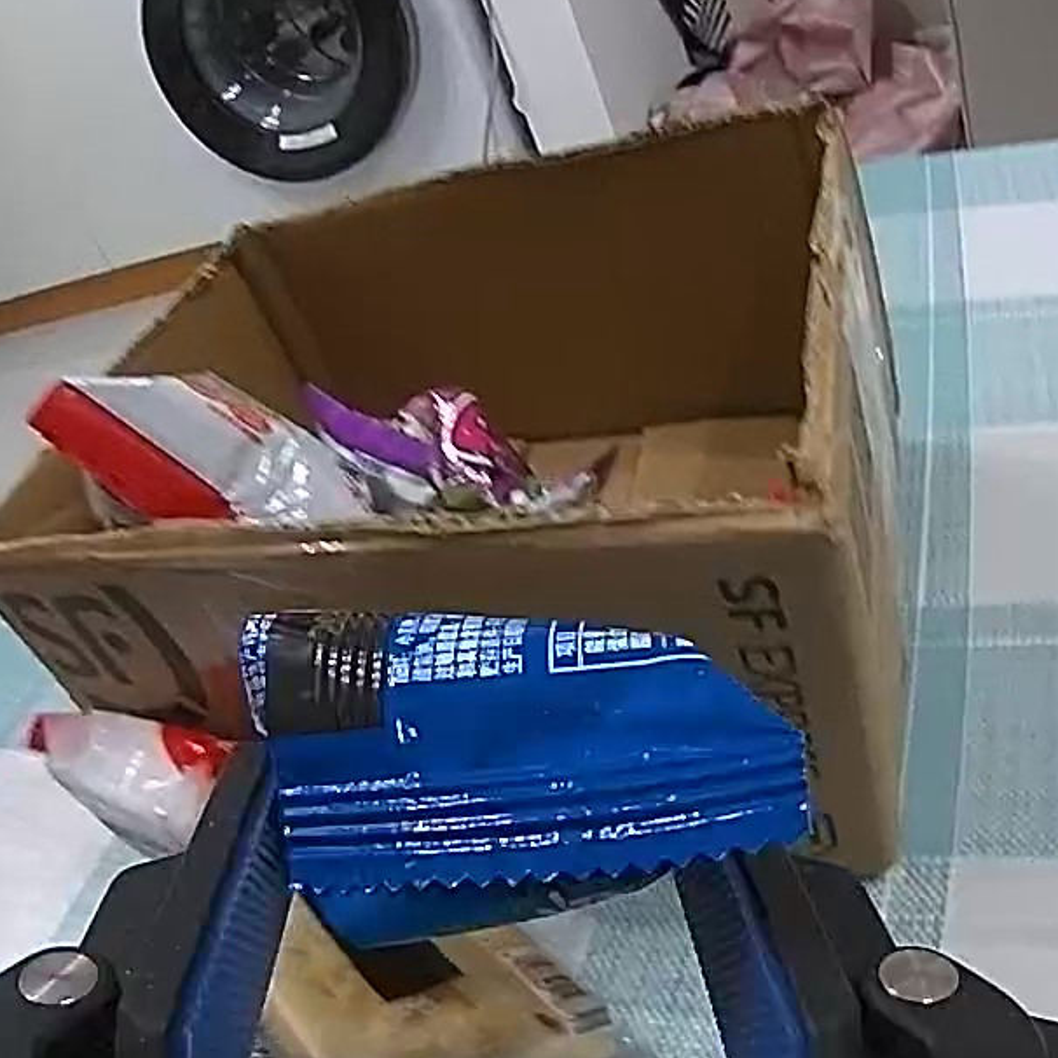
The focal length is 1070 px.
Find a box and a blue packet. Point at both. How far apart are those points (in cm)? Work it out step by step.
Box: at (671, 302), depth ≈ 31.2 cm
Blue packet: at (467, 767), depth ≈ 9.5 cm
Difference in the image plane ≈ 10.2 cm
Depth difference = 31.2 − 9.5 = 21.7 cm
Straight-line distance = √(difference in the image plane² + depth difference²) = √(10.2² + 21.7²) = 24.0 cm
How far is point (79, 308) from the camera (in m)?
2.396
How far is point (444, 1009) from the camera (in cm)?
18.1
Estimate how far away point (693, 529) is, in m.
0.154
